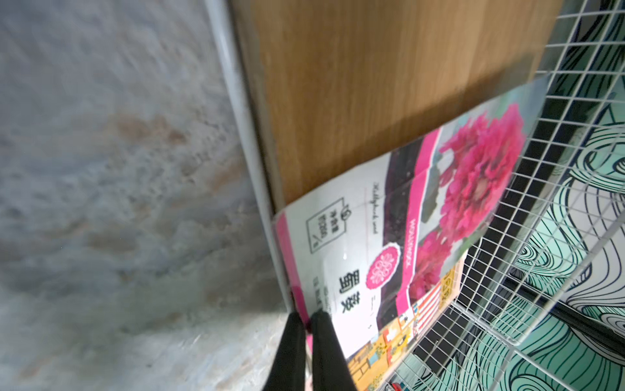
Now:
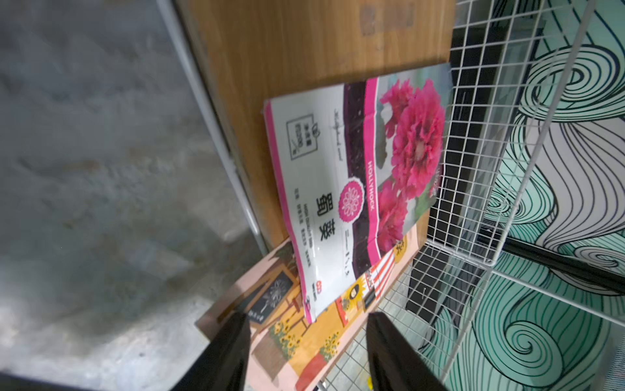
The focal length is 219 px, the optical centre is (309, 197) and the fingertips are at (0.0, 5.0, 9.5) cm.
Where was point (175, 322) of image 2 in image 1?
out of view
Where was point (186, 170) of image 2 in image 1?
[250, 296]
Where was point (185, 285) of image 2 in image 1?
[230, 384]
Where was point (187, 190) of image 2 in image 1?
[248, 311]
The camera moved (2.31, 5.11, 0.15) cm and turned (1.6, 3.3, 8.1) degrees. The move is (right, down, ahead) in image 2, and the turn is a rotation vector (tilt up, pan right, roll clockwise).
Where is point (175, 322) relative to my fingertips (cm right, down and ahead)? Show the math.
In image 1: out of view, so can't triangulate
Depth by eye ≈ 9.4 cm
Right of the camera ≈ -5.7 cm
Down from the camera ≈ 5.0 cm
Offset = (right, down, depth) - fingertips = (-5.7, 5.0, 9.4) - (0.0, 5.0, 9.5) = (-5.7, 0.0, -0.1) cm
Would the fingertips close on that exact spot? no
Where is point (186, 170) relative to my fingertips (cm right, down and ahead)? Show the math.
In image 1: (250, 296)
Lens distortion: small
Corrected for the turn = (250, 296) rotated by (-1.6, -3.3, -8.1) degrees = (251, 314)
Disparity in y = 314 - 170 = 144 px
Pixels from centre = 314 - 197 = 117 px
Depth = (focal length * move down - pixels from centre * move ahead) / disparity = (219 * 5.11 - 117 * 0.15) / 144 = (1119.09 - 17.55) / 144 = 1101.54 / 144 = 7.6 cm
Right of the camera = (x - centre x) * depth / focal length = (186 - 309) * 7.6 / 219 = -4.3 cm
Down from the camera = (y - centre y) * depth / focal length = (170 - 197) * 7.6 / 219 = -0.9 cm
Offset = (right, down, depth) - fingertips = (-4.3, -0.9, 7.6) - (0.0, 5.0, 9.5) = (-4.3, -5.9, -1.9) cm
Would the fingertips close on that exact spot? no
